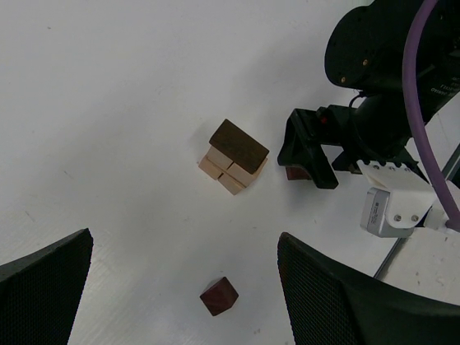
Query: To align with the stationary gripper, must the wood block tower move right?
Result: No
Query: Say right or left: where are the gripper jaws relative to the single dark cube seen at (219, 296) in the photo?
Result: left
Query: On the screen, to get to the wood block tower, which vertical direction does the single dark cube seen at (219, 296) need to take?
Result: up
